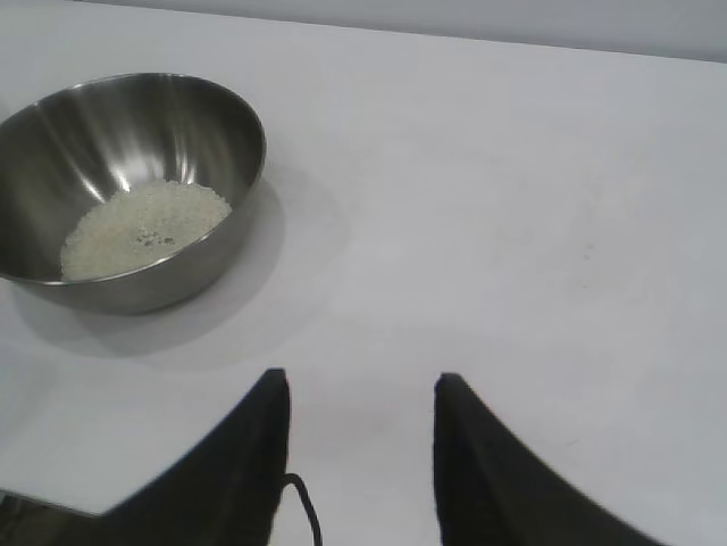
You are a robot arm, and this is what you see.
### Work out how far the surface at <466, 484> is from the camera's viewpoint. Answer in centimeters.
9 centimeters

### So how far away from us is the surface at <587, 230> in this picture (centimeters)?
45 centimeters

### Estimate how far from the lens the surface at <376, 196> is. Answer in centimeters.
48 centimeters

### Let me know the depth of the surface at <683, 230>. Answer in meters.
0.45 meters

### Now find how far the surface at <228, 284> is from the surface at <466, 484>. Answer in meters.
0.35 meters

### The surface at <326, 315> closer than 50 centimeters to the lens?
Yes

